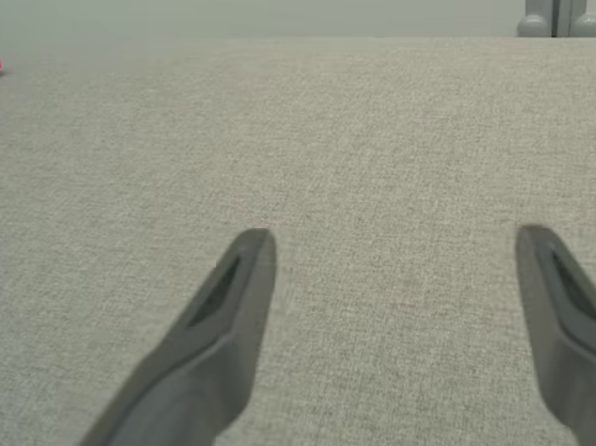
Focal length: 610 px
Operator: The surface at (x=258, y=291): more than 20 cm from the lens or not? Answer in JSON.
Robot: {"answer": false}
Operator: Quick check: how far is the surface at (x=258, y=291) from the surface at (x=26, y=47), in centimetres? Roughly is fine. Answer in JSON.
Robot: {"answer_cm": 115}
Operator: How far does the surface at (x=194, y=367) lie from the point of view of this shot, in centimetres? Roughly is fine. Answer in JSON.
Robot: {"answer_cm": 8}
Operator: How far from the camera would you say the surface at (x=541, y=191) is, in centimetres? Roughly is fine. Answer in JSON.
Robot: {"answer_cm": 28}
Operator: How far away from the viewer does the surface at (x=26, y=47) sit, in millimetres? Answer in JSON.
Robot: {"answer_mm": 1105}
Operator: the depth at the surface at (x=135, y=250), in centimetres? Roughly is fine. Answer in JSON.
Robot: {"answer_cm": 31}
